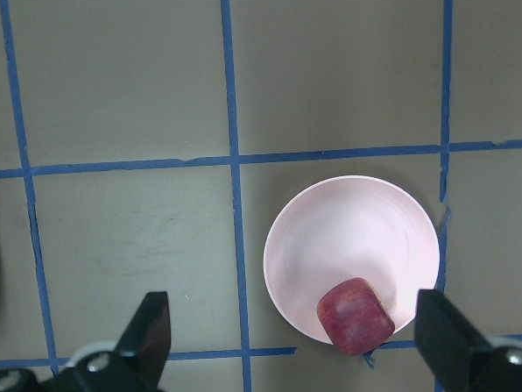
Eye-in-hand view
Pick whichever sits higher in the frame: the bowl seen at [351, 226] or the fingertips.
The bowl seen at [351, 226]
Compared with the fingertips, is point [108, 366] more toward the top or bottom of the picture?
Bottom
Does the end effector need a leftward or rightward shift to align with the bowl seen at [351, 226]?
Right
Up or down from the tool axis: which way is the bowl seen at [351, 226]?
Down
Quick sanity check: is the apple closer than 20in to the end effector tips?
Yes
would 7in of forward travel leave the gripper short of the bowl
Yes
